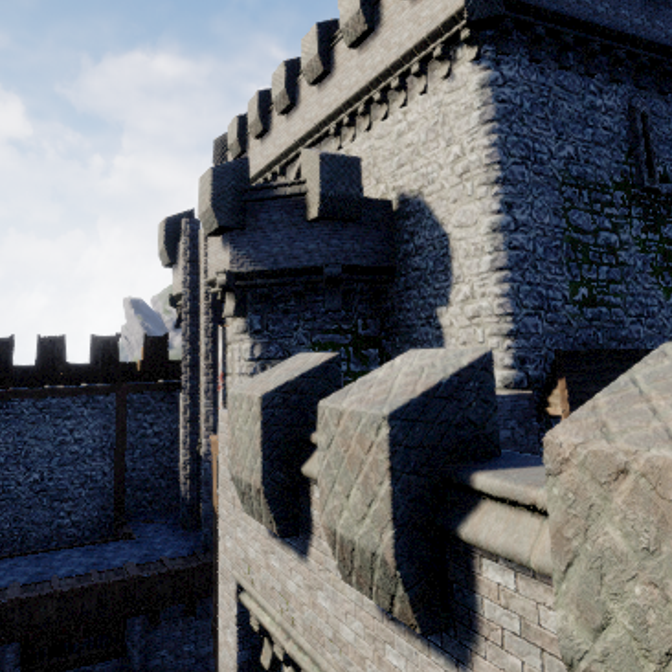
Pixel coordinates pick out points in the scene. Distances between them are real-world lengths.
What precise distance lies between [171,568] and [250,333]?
697 cm

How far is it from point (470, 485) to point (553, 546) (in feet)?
4.66

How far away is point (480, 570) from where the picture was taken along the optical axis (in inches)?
194

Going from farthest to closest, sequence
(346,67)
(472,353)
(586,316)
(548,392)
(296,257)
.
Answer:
(346,67), (296,257), (586,316), (548,392), (472,353)

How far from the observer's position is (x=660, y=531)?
3.00m

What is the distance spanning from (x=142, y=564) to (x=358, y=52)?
675 inches

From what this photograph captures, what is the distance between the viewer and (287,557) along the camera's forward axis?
8305 mm

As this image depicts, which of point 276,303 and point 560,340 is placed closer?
point 560,340

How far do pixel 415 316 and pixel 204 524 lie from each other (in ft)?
30.5

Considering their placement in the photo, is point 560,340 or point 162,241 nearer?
point 560,340

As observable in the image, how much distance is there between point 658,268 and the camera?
52.8 feet

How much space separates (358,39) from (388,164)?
4.30 m

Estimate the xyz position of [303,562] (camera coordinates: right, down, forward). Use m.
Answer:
(-0.43, 2.80, 7.84)

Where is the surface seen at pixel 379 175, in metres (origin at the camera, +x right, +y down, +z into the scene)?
(1.34, -5.11, 18.07)

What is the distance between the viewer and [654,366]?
12.8ft

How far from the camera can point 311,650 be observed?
758cm

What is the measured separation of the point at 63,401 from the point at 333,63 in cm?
1620

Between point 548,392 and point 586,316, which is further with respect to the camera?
point 586,316

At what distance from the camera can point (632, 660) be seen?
125 inches

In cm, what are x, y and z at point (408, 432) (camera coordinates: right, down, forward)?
(60, 79, 517)

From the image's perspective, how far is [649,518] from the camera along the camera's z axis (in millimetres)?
3047

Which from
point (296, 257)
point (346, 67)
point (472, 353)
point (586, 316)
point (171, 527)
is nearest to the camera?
point (472, 353)

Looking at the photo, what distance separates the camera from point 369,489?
534cm
